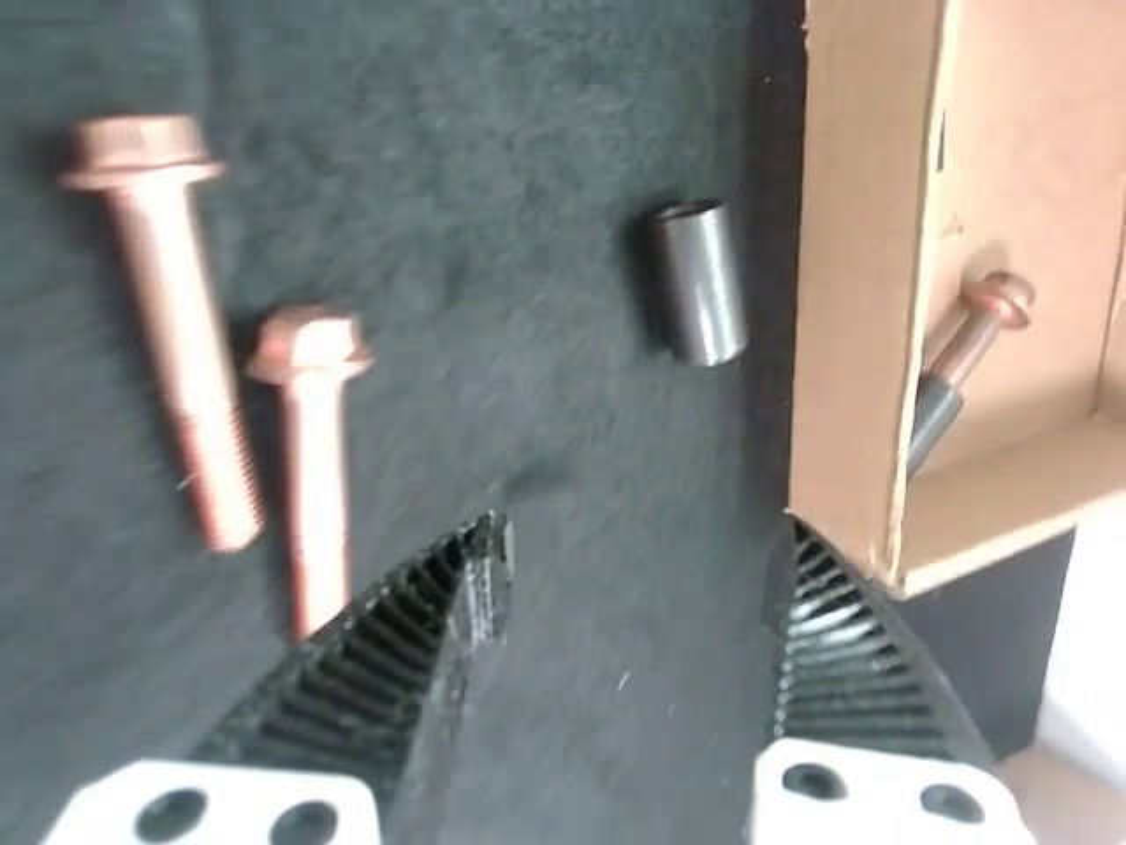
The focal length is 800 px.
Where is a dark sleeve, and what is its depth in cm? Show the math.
Position in the image: (697, 284)
Edges: (663, 291), (738, 278)
Apparent span = √((738 − 663)² + (291 − 278)²) = 76 px
Physical span ≈ 2.0 cm
Depth = focal length × physical span ÷ apparent span = 800 × 2.0 ÷ 76 = 21.1 cm
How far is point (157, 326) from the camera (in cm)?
15.2
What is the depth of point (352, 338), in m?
0.170
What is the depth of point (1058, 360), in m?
0.288
